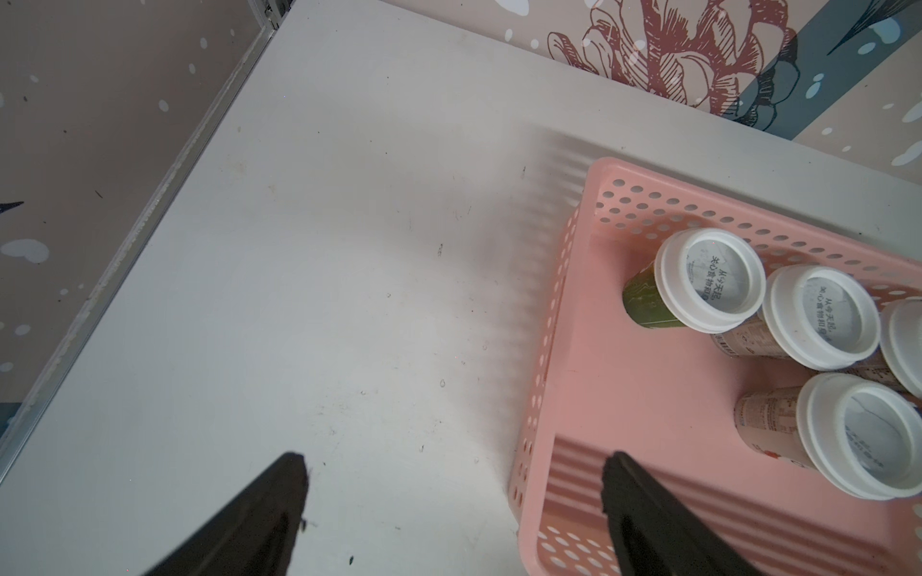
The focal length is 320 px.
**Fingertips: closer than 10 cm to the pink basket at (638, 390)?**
No.

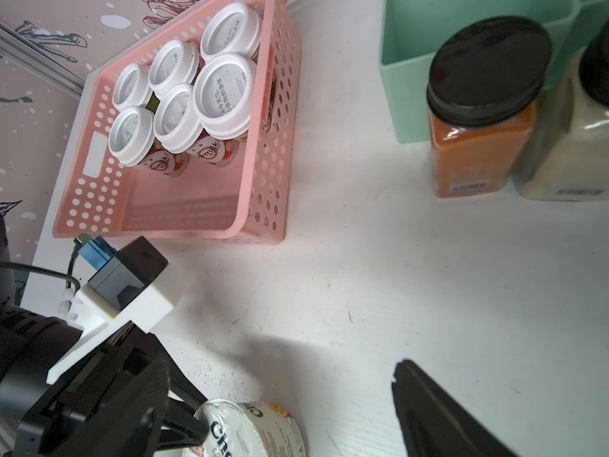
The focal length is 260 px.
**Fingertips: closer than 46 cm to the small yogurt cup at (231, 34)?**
Yes.

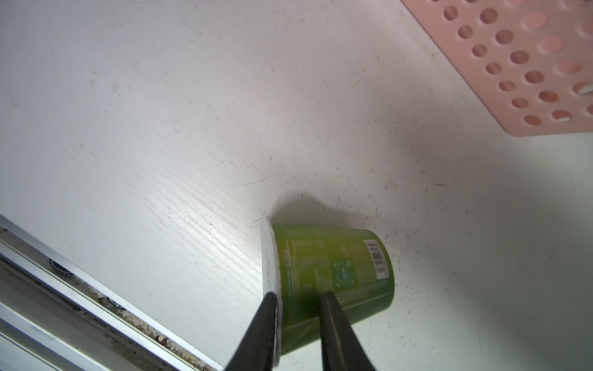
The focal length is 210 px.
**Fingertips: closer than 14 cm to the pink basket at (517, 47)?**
No.

